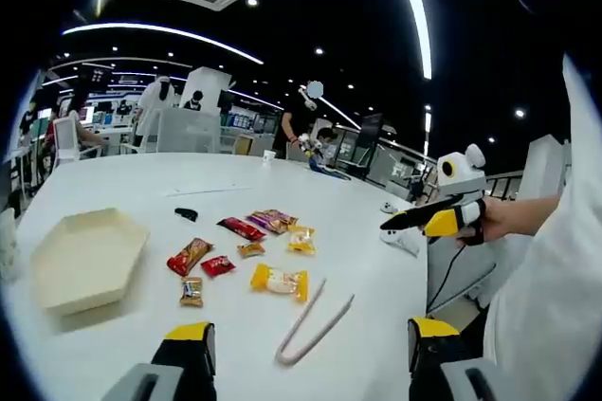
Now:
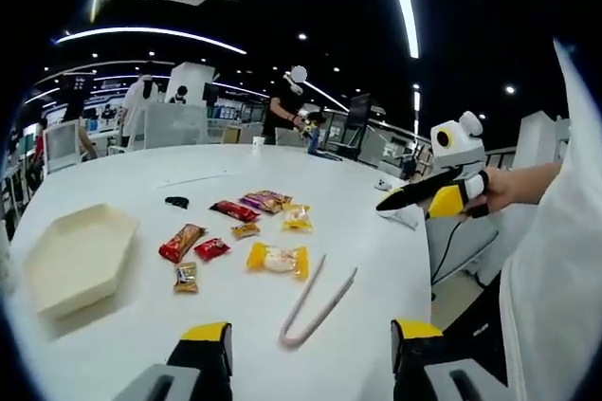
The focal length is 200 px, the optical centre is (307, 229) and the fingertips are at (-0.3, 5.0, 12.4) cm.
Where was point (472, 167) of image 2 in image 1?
[471, 195]
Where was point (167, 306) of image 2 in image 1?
[172, 317]
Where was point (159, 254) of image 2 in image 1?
[167, 266]
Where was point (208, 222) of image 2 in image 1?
[215, 238]
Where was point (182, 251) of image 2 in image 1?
[189, 266]
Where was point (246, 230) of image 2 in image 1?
[252, 250]
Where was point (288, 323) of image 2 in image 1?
[285, 342]
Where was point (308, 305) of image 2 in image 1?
[305, 326]
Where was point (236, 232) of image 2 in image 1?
[242, 251]
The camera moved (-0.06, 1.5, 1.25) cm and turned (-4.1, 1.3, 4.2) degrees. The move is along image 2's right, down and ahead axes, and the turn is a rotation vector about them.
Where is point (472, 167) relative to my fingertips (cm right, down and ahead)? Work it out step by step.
In image 1: (471, 195)
Lens distortion: too large to triangulate
Estimated depth: about 18.2 cm
Right of the camera: about 21.2 cm
Down from the camera: about -8.0 cm
Offset = (right, down, depth) - fingertips = (21.2, -8.0, 18.2) - (-0.3, 5.0, 12.4) = (21.5, -13.0, 5.8) cm
Between the fingers? no
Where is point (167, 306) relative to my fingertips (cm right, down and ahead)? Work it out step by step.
In image 1: (172, 317)
Lens distortion: too large to triangulate
Estimated depth: about 14.5 cm
Right of the camera: about -13.4 cm
Down from the camera: about 7.3 cm
Offset = (right, down, depth) - fingertips = (-13.4, 7.3, 14.5) - (-0.3, 5.0, 12.4) = (-13.1, 2.3, 2.1) cm
Between the fingers? no
